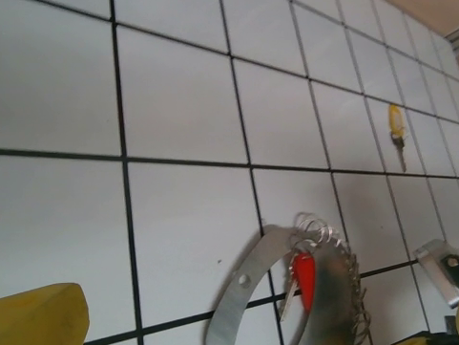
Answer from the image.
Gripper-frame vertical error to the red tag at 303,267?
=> 129 mm down.
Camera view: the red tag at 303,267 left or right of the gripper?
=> Right.
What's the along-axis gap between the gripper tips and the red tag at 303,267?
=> Approximately 159 mm.
